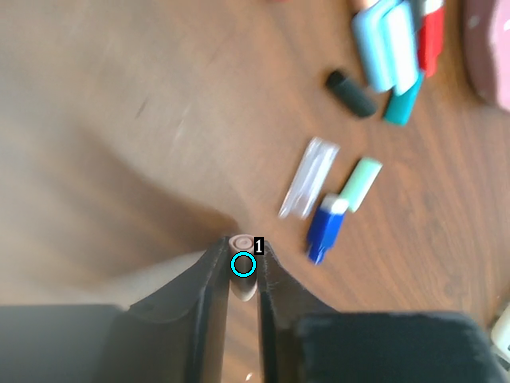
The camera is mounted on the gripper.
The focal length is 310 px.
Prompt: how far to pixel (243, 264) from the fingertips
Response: 2 centimetres.

